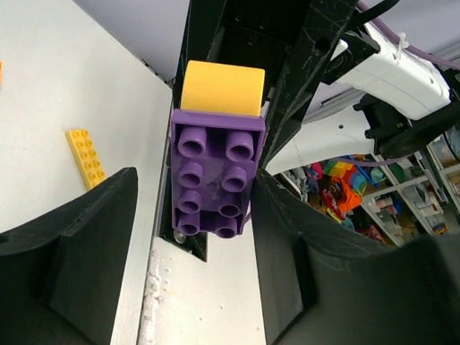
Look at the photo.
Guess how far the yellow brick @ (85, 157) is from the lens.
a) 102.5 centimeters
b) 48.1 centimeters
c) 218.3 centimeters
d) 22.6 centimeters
b) 48.1 centimeters
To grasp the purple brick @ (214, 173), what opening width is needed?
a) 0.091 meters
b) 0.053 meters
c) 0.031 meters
c) 0.031 meters
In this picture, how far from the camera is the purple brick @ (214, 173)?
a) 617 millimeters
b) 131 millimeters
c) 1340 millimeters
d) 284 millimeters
b) 131 millimeters
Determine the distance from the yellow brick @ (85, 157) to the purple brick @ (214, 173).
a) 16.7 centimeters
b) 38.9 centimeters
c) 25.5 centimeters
b) 38.9 centimeters
